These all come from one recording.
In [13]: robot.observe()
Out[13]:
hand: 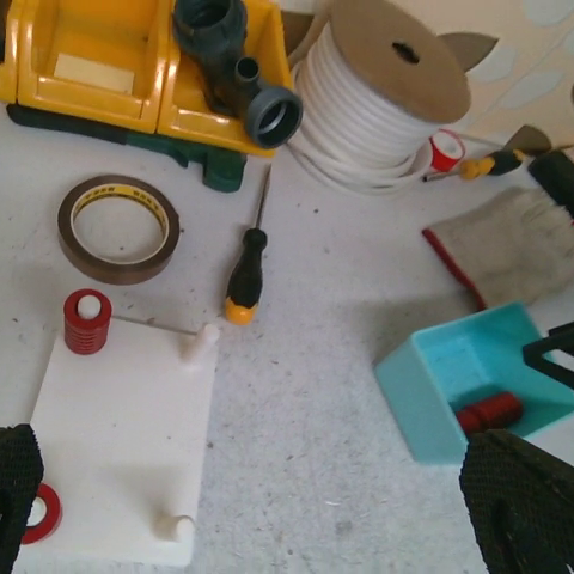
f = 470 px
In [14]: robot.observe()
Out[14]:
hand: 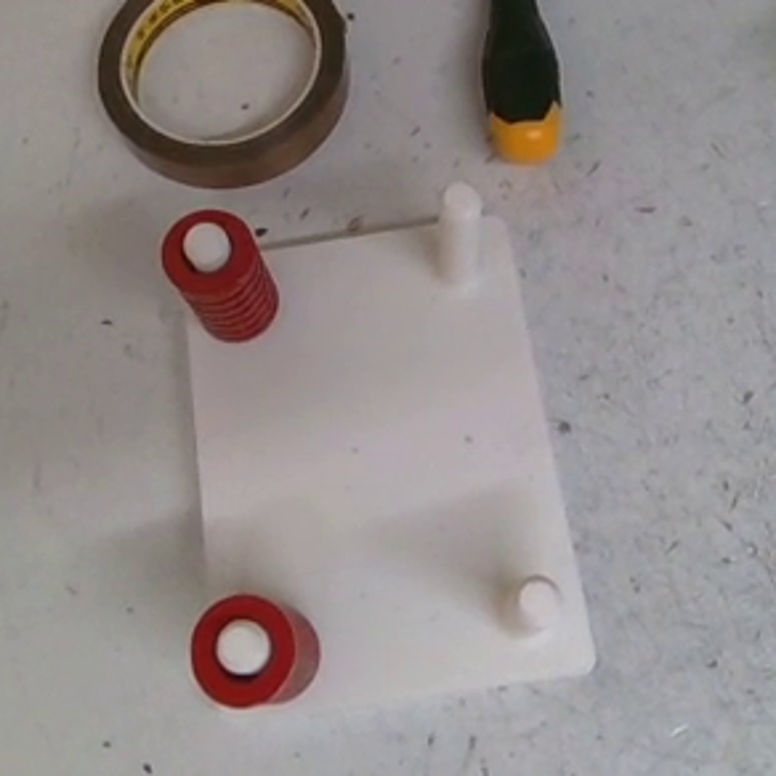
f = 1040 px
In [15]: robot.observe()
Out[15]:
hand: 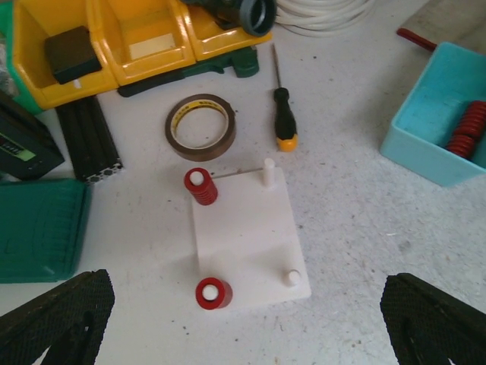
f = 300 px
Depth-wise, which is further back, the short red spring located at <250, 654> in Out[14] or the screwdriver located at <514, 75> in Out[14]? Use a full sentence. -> Of the short red spring located at <250, 654> in Out[14] and the screwdriver located at <514, 75> in Out[14], the more distant from the viewpoint is the screwdriver.
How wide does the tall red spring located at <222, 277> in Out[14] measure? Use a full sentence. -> The true width of the tall red spring located at <222, 277> in Out[14] is 27 mm.
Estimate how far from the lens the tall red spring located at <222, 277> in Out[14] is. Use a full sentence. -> The camera's distance to the tall red spring located at <222, 277> in Out[14] comes out to 324 mm.
